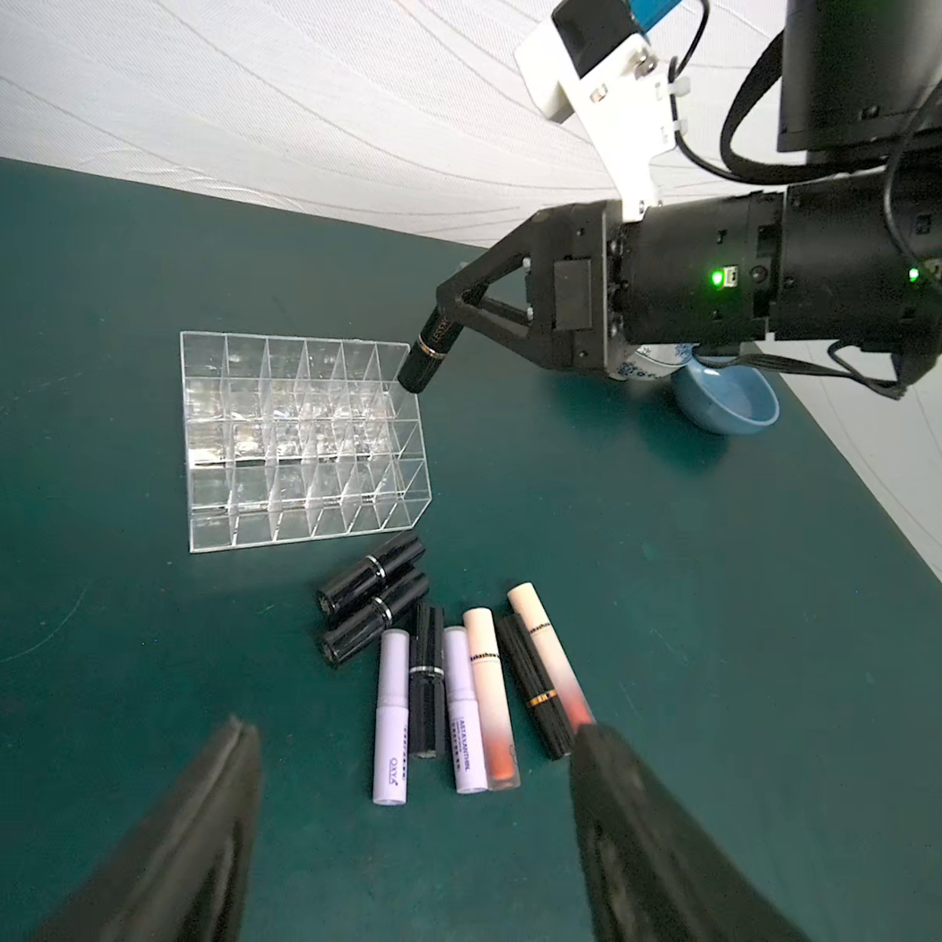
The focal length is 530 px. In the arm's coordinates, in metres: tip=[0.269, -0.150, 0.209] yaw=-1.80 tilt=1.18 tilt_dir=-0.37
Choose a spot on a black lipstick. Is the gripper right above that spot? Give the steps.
Black lipstick: pixel (426, 360)
Where the gripper would land: (272, 856)
Gap right in the image: about 0.034 m
Gap up in the image: about 0.203 m
Image right, in the arm's axes = (cos(yaw), sin(yaw)) = (cos(-1.80), sin(-1.80)) = (-0.227, -0.974)
Image up, in the arm's axes = (-sin(yaw), cos(yaw)) = (0.974, -0.227)
Move = gap right * image right + gap up * image up = 0.034 * (-0.227, -0.974) + 0.203 * (0.974, -0.227) = (0.190, -0.079) m
Target = tip + move = (0.269, -0.150) + (0.190, -0.079) = (0.459, -0.229) m
Length of the move = sqrt(0.190^2 + (-0.079)^2) = 0.206 m
Lined up (within 0.02 m)? 0.206 >= 0.02, so no
